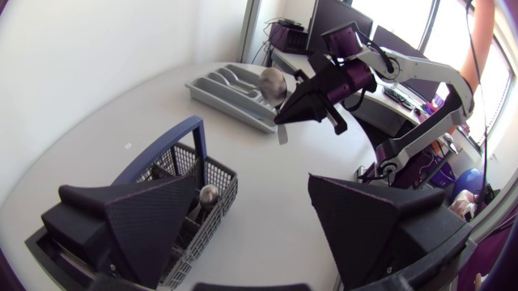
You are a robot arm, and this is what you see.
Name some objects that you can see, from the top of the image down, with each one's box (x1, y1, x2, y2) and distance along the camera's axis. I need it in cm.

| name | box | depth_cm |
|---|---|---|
| black computer monitor | [307, 0, 373, 53] | 98.6 |
| purple box | [270, 23, 308, 54] | 122.2 |
| grey cutlery tray | [185, 65, 277, 133] | 62.9 |
| black keyboard | [383, 86, 415, 111] | 124.3 |
| grey cutlery basket | [113, 116, 238, 289] | 21.1 |

